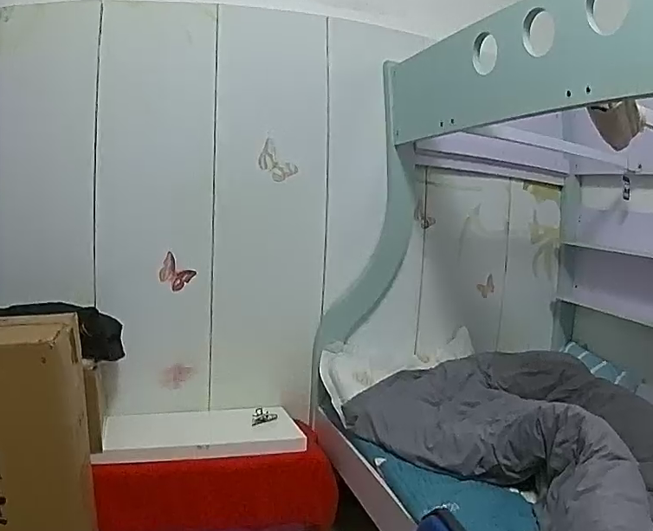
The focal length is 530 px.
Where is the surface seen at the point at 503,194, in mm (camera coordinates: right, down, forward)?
(733, -307, 2112)

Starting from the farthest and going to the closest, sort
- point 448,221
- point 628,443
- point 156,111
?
point 448,221
point 156,111
point 628,443

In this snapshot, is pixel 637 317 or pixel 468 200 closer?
pixel 637 317

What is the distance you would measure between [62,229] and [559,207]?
1994 millimetres

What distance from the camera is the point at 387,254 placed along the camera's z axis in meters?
1.952

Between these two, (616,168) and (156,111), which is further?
(616,168)

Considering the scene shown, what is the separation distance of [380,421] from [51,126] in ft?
4.575

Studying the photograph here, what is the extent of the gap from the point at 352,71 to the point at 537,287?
3.789ft

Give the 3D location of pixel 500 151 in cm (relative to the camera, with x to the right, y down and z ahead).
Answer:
(70.7, -47.0, 204.6)

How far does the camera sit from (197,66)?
169.9 centimetres

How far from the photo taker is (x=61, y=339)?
40.89 inches

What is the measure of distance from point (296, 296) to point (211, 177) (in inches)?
19.82

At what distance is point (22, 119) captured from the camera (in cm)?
151.7

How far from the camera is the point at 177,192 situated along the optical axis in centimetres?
171.2

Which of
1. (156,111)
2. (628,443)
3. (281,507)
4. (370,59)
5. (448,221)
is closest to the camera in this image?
(628,443)

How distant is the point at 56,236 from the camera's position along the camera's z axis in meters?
1.587

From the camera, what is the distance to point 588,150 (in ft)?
5.728

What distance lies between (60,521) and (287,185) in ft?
4.185

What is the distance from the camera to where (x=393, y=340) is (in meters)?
1.993

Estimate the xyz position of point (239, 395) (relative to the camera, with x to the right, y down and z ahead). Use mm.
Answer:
(-303, 457, 1832)

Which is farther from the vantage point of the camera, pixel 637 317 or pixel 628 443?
pixel 637 317

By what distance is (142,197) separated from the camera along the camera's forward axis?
65.98 inches

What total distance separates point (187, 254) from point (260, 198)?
31.0 centimetres
